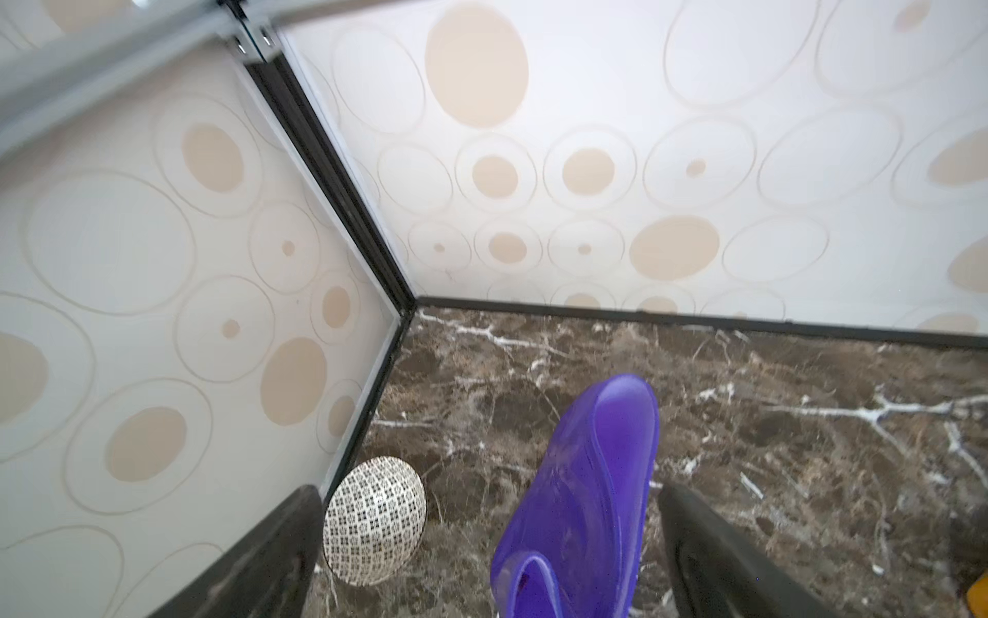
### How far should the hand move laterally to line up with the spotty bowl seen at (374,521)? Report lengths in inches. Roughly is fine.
left by 5 in

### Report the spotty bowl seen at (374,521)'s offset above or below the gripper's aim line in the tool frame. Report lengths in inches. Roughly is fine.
down by 10 in

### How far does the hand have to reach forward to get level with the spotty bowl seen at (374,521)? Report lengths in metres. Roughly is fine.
0.17 m

